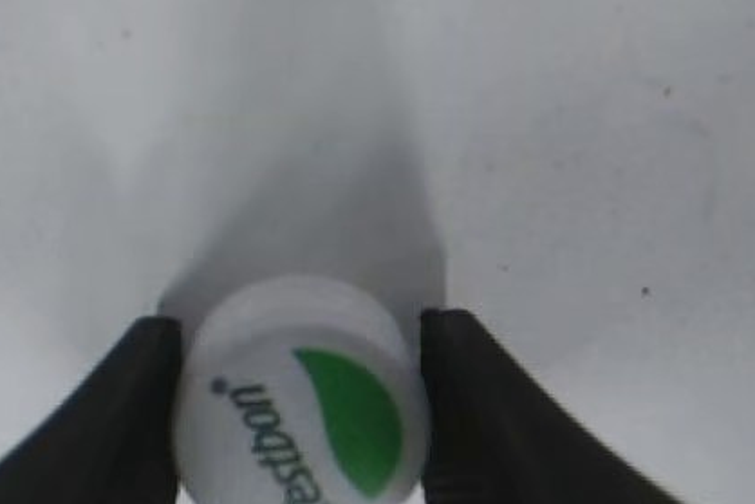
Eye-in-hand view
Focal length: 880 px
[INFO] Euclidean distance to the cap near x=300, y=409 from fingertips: 17mm
